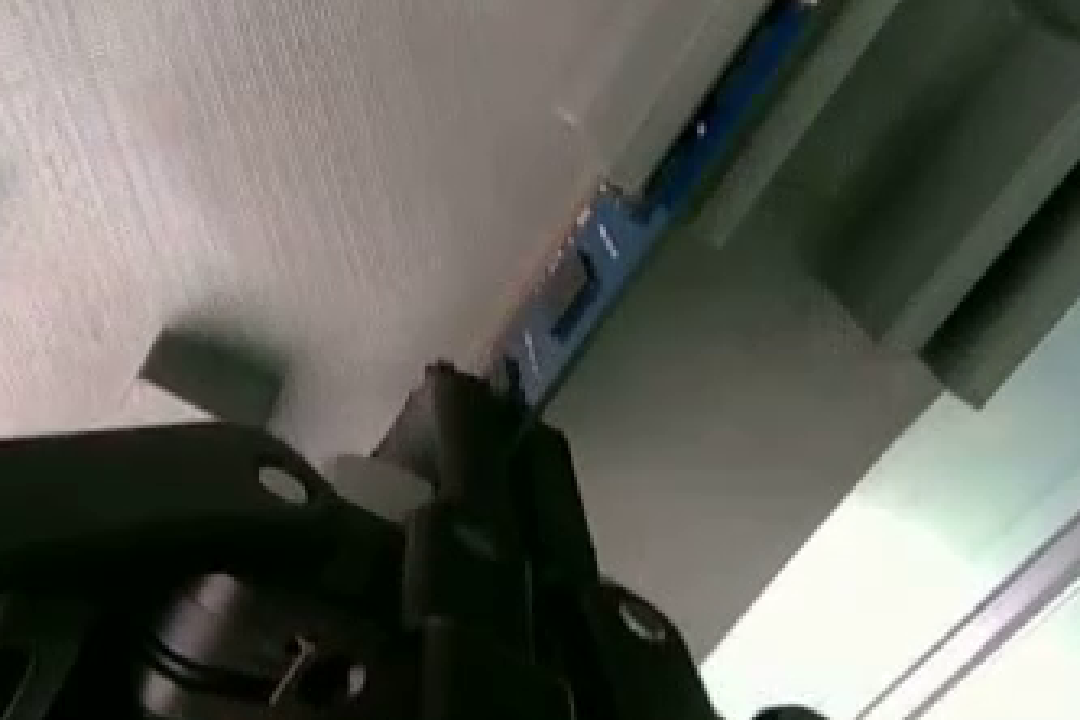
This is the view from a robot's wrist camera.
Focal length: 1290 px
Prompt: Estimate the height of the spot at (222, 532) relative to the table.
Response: ~61 millimetres

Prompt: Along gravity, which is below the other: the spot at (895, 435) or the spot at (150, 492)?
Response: the spot at (895, 435)

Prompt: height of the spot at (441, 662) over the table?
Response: ~73 millimetres

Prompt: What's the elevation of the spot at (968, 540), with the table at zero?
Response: ~0 millimetres

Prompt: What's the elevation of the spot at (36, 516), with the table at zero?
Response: ~69 millimetres

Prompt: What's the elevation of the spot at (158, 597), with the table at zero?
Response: ~63 millimetres

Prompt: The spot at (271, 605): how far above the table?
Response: ~62 millimetres

